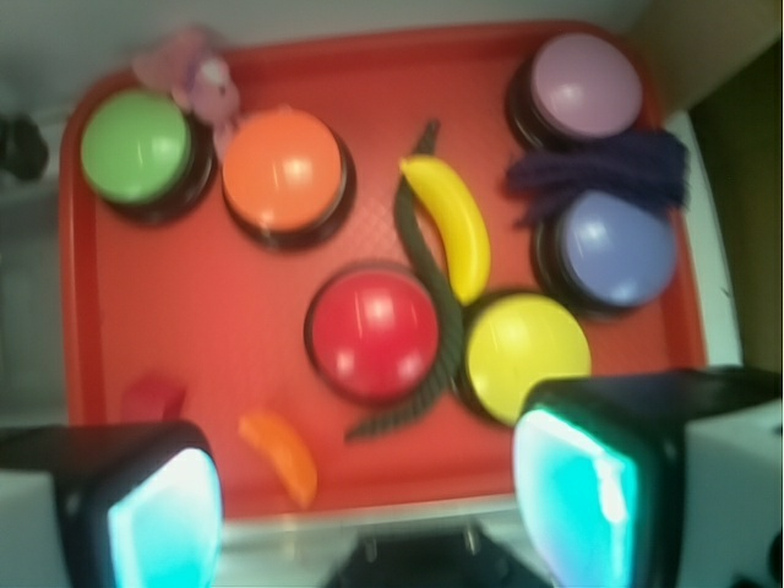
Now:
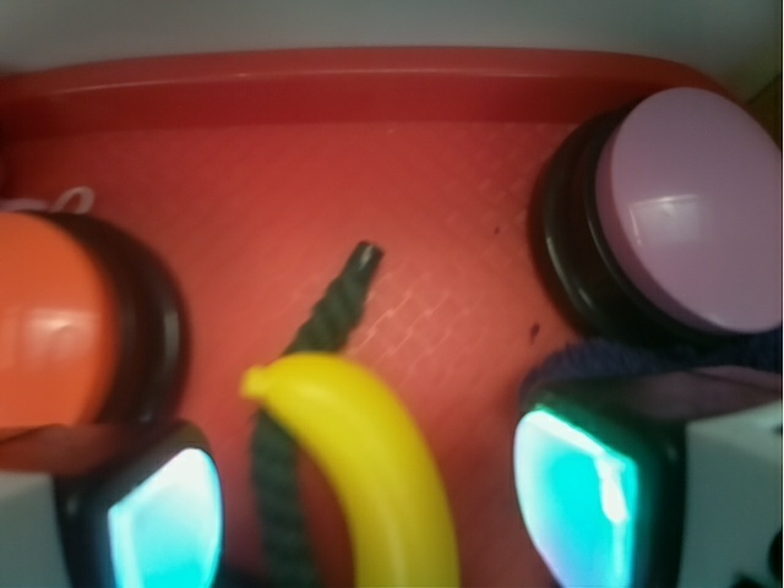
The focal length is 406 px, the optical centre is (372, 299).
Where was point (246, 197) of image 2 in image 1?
[370, 106]
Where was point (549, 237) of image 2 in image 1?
[514, 112]
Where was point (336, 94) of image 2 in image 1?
[408, 52]
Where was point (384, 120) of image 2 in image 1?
[430, 64]
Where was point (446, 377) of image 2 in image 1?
[473, 177]
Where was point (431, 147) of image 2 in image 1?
[455, 75]
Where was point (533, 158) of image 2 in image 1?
[504, 77]
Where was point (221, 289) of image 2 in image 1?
[365, 149]
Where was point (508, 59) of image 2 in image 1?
[489, 29]
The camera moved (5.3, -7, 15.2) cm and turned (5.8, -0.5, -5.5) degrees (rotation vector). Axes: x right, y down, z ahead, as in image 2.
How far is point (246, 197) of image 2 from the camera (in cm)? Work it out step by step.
Match in image 1: (370, 106)
Lens distortion: small
Corrected for the turn = (370, 106) rotated by (-5.8, 0.5, 5.5) degrees = (389, 155)
Shift in x = 389 - 246 = 143 px
Pixels from centre = 389 - 372 = 17 px
Depth = (focal length · move right - pixels from centre · move ahead) / shift = (406 · 5.3 - 17 · 15.2) / 143 = (2151.8 - 258.4) / 143 = 1893.4 / 143 = 13.2 cm
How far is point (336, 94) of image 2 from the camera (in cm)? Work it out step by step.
Match in image 1: (408, 52)
Lens distortion: small
Corrected for the turn = (408, 52) rotated by (-5.8, 0.5, 5.5) degrees = (430, 109)
Shift in x = 430 - 336 = 94 px
Pixels from centre = 430 - 372 = 58 px
Depth = (focal length · move right - pixels from centre · move ahead) / shift = (406 · 5.3 - 58 · 15.2) / 94 = (2151.8 - 881.6) / 94 = 1270.2 / 94 = 13.5 cm
